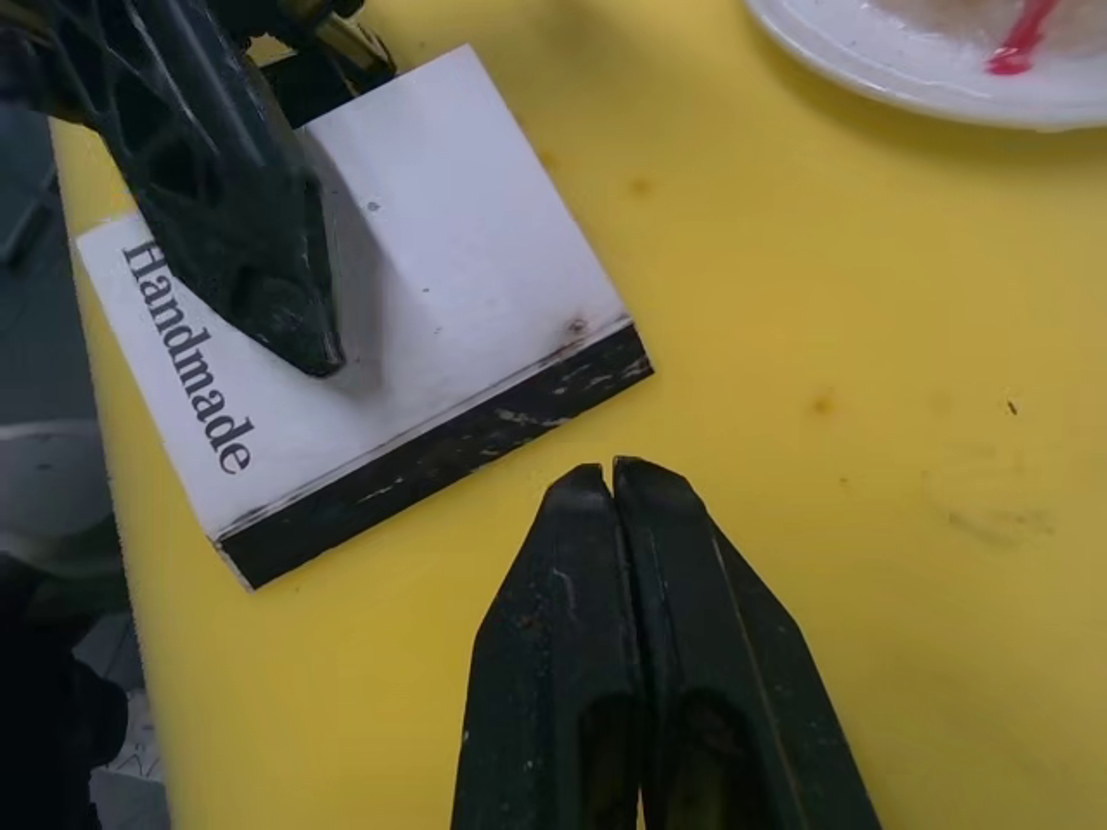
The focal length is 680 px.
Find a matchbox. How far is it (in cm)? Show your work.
Pixel: (372, 370)
Edges: (153, 419), (567, 211)
Size in the image = √((567 - 153)² + (419 - 211)²) = 463 px
Physical size ≈ 8.2 cm
Depth = focal length · physical size / size in the image = 680 · 8.2 / 463 = 12.0 cm
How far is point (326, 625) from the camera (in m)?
0.12
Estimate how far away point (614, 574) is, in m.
0.07
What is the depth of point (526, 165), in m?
0.13
